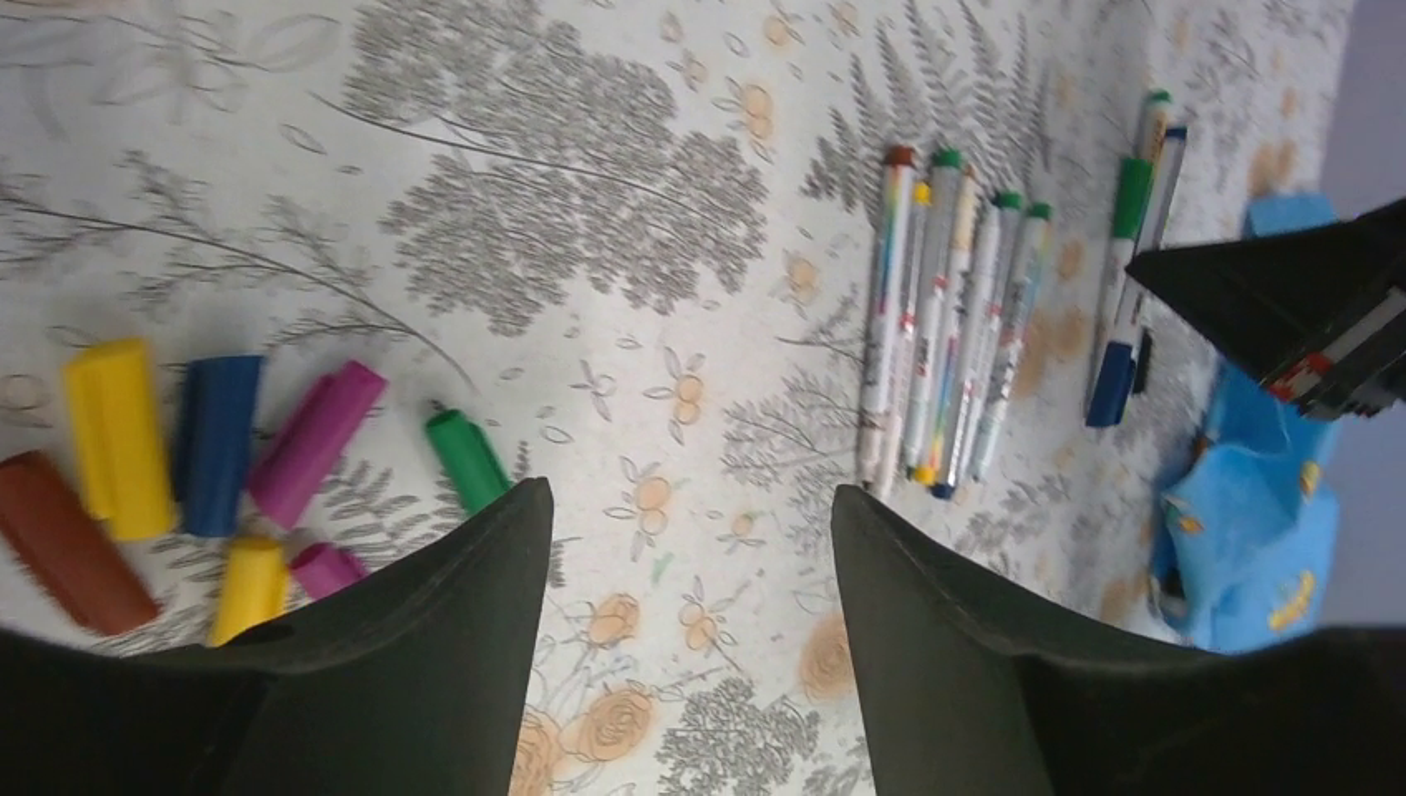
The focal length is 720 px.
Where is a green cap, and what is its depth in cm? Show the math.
Position in the image: (1134, 174)
Edge pixels: (1126, 239), (1138, 159)
Size in the image = √((1138 − 1126)² + (239 − 159)²) = 81 px
True size ≈ 4.1 cm
Depth = focal length × true size / size in the image = 720 × 4.1 / 81 = 36.4 cm
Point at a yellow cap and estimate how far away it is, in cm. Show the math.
Position in the image: (125, 471)
Edge pixels: (102, 343), (135, 539)
Size in the image = √((135 − 102)² + (539 − 343)²) = 199 px
True size ≈ 4.1 cm
Depth = focal length × true size / size in the image = 720 × 4.1 / 199 = 14.8 cm
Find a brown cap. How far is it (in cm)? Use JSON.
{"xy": [55, 538], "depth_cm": 14.2}
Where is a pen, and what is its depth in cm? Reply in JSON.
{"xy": [881, 344], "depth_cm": 27.5}
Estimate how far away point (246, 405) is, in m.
0.16
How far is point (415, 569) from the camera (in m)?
0.10
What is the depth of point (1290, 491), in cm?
46.2
